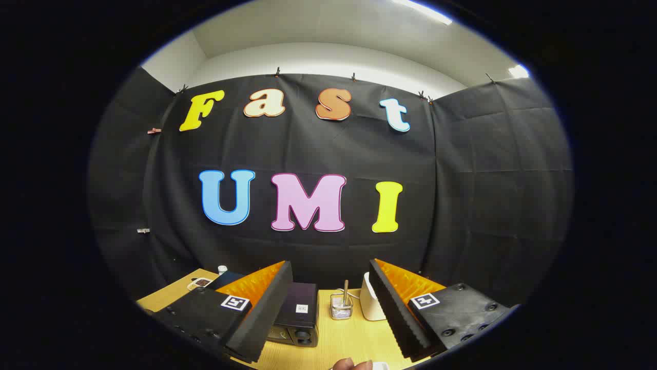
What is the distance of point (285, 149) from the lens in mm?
806

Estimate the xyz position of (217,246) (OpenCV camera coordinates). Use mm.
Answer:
(-643, 348, 728)

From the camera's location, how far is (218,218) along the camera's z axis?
0.740 m

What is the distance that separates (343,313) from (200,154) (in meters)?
1.122

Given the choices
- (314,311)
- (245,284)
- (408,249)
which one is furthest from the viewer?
(408,249)

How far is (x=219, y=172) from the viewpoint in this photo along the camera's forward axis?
0.746 m

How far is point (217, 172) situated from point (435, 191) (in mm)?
1307

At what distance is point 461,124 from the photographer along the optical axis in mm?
813

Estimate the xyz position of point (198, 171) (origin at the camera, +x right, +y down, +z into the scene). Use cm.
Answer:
(-75.5, -13.2, 71.9)

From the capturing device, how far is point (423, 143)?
951 millimetres

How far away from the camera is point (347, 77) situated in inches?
35.31

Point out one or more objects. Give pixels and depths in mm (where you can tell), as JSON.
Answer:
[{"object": "white container", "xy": [371, 303], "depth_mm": 433}, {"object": "small dish", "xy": [201, 282]}, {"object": "small wire holder", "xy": [340, 307]}, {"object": "black toaster oven", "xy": [297, 316]}, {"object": "small white bottle", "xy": [222, 269]}, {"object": "wooden table", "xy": [349, 338]}]

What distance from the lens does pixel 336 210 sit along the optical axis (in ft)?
2.731

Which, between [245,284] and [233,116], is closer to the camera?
[245,284]

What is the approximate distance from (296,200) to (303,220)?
0.119 meters

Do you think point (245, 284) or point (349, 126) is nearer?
point (245, 284)

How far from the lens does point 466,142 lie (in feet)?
2.601

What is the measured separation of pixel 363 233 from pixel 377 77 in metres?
1.246
